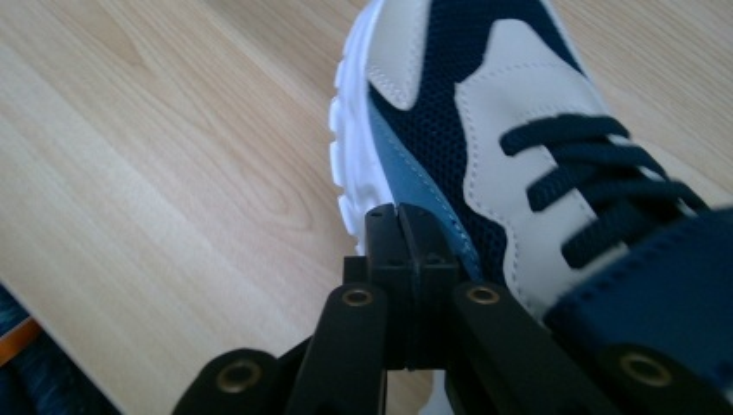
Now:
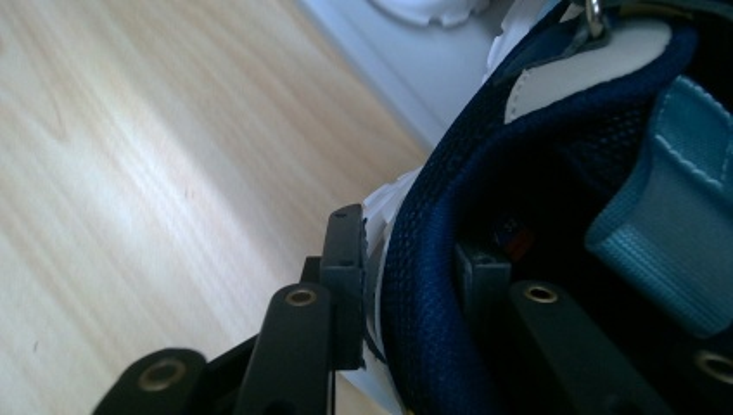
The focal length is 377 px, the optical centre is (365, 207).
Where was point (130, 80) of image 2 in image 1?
out of view
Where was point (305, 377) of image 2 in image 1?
on the gripper
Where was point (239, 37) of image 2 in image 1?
out of view
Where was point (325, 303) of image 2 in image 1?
on the gripper
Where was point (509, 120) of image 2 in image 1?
moved
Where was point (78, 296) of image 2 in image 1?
out of view
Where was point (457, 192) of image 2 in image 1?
moved
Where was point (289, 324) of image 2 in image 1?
on the gripper
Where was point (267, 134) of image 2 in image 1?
out of view
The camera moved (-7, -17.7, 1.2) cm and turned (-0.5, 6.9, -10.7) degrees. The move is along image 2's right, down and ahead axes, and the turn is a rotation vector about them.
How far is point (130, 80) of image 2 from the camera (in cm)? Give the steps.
Same point in image 1: out of view, so can't triangulate
Depth ≈ 17.1 cm
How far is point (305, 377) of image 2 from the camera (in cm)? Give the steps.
Same point in image 1: it moves with the camera, so can't triangulate
Depth ≈ 5.1 cm
